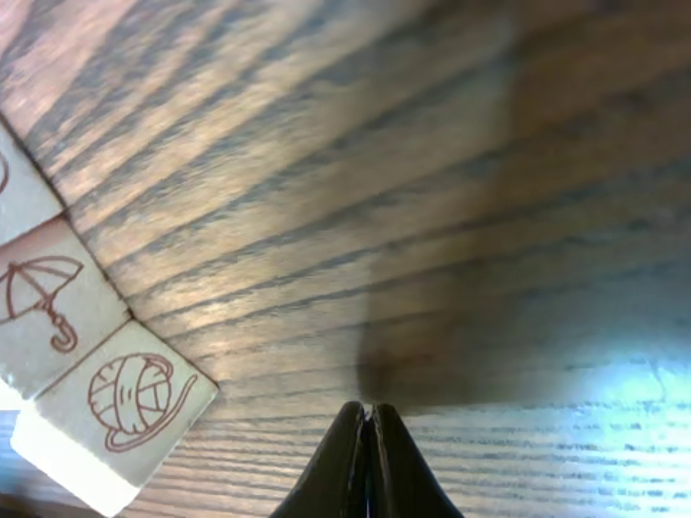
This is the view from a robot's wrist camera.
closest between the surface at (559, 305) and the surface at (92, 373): The surface at (559, 305).
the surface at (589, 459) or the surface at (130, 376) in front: The surface at (589, 459).
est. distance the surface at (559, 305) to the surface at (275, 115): 52 mm.
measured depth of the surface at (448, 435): 97 mm.
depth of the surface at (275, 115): 72 mm.
